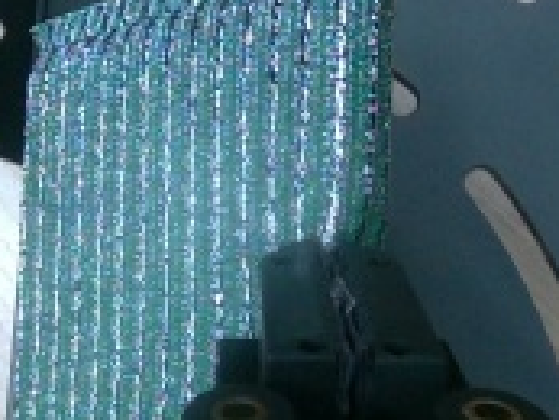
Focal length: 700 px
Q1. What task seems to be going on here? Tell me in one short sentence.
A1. A gripper seems to be handling a piece of shiny striped fabric.

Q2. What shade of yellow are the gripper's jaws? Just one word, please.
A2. Black

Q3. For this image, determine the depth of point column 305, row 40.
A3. 11.5 cm.

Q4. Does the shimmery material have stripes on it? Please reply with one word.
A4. Yes

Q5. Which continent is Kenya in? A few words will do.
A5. It's in Africa

